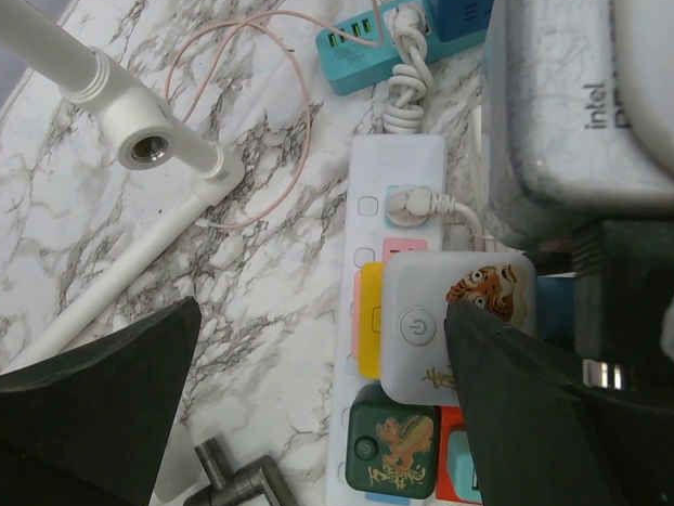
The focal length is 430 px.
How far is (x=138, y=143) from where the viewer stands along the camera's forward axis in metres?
0.254

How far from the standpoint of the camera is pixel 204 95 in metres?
0.431

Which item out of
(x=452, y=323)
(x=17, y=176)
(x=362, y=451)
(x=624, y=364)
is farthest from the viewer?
(x=17, y=176)

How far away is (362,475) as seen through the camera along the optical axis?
0.866ft

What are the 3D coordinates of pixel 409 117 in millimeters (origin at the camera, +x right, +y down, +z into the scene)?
(58, -109, 342)

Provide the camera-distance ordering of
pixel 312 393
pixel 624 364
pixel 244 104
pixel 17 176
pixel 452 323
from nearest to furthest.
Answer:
pixel 624 364 < pixel 452 323 < pixel 312 393 < pixel 244 104 < pixel 17 176

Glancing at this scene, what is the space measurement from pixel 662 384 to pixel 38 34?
26.5 centimetres

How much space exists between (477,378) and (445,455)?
17.0cm

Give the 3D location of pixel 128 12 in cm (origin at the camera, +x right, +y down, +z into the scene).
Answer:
(-23.0, -26.5, 46.8)

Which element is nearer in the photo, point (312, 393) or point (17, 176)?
point (312, 393)

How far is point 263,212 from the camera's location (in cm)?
39.8

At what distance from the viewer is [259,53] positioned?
419 millimetres

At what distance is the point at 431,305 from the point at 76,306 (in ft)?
1.289

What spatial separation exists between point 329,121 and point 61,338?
1.118 ft

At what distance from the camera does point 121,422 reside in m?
0.098

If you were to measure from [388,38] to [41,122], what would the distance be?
40.3 centimetres

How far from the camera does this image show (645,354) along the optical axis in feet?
0.261

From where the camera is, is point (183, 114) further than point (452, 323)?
Yes

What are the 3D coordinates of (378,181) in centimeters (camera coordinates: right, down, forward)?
(3.3, -5.7, 33.8)

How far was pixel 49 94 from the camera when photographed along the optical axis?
48.5 centimetres

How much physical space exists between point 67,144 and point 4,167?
91mm

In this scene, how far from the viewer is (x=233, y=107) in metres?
0.421
